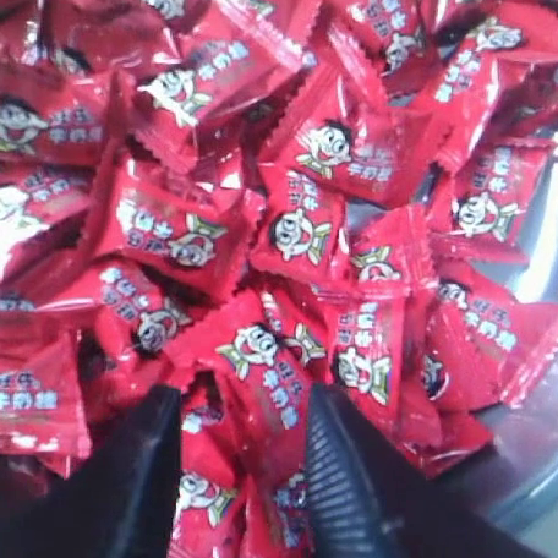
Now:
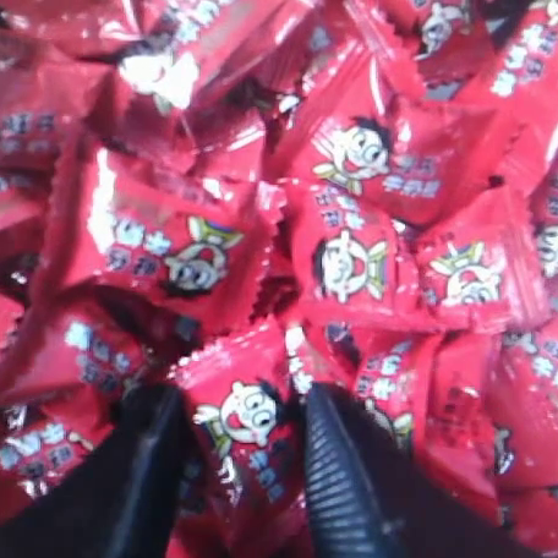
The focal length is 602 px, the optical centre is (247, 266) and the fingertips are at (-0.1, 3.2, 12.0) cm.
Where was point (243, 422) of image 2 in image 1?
[253, 349]
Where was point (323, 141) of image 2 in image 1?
[303, 137]
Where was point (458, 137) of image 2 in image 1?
[403, 134]
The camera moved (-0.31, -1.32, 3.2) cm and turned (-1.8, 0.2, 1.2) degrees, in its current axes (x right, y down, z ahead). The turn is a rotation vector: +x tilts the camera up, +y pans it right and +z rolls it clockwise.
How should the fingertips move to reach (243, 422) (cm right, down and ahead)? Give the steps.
Same point in image 1: (253, 349)
Lens distortion: small
With the camera's turn undone = (253, 349) rotated by (1.8, -0.2, -1.2) degrees = (252, 330)
Disparity in y = 330 - 422 = -92 px
Pixels from centre = 330 - 266 = 64 px
Depth = (focal length · move down - pixels from centre · move ahead) / disparity = (602 · (-1.32) - 64 · 3.2) / (-92) = (-794.64 - 204.8) / (-92) = -999.44 / (-92) = 10.9 cm
Right of the camera = (x - centre x) · depth / focal length = (243 - 247) · 10.9 / 602 = -0.1 cm
Down from the camera = (y - centre y) · depth / focal length = (422 - 266) · 10.9 / 602 = 2.8 cm
Offset = (right, down, depth) - fingertips = (-0.1, 2.8, 10.9) - (-0.1, 3.2, 12.0) = (0.0, -0.4, -1.1) cm
Between the fingers? yes
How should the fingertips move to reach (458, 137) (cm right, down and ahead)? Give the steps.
Same point in image 1: (403, 134)
Lens distortion: small
With the camera's turn undone = (403, 134) rotated by (1.8, -0.2, -1.2) degrees = (399, 111)
Disparity in x = 399 - 458 = -59 px
Pixels from centre = 399 - 247 = 152 px
Depth = (focal length · move right - pixels from centre · move ahead) / disparity = (602 · (-0.31) - 152 · 3.2) / (-59) = (-186.62 - 486.4) / (-59) = -673.02 / (-59) = 11.4 cm
Right of the camera = (x - centre x) · depth / focal length = (458 - 247) · 11.4 / 602 = 4.0 cm
Down from the camera = (y - centre y) · depth / focal length = (137 - 266) · 11.4 / 602 = -2.4 cm
Offset = (right, down, depth) - fingertips = (4.0, -2.4, 11.4) - (-0.1, 3.2, 12.0) = (4.1, -5.6, -0.6) cm
Between the fingers? no
